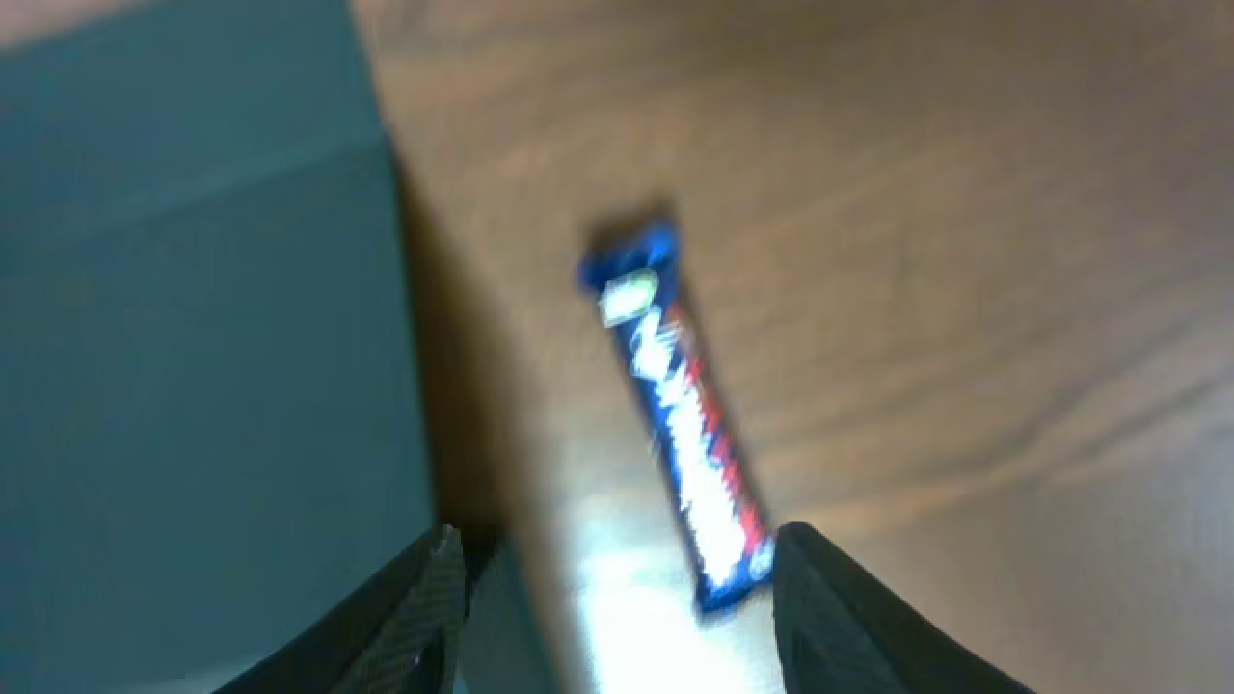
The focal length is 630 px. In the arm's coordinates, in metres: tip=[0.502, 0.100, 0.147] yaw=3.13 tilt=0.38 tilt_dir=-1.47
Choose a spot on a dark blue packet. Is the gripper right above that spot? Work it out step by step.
Dark blue packet: pixel (627, 272)
Going straight down, the gripper lands at: (630, 410)
Offset right in the image ≈ -0.001 m
Offset up in the image ≈ 0.053 m
Image right, in the arm's axes = (cos(yaw), sin(yaw)) = (cos(3.13), sin(3.13)) = (-1.000, 0.012)
Image up, in the arm's axes = (-sin(yaw), cos(yaw)) = (-0.012, -1.000)
Move = offset right * image right + offset up * image up = -0.001 * (-1.000, 0.012) + 0.053 * (-0.012, -1.000) = (0.000, -0.053) m
Target = tip + move = (0.502, 0.100) + (0.000, -0.053) = (0.502, 0.047) m
Distance to move = sqrt(0.000^2 + (-0.053)^2) = 0.053 m
Lined up (within 0.02 m)? 0.053 >= 0.02, so no
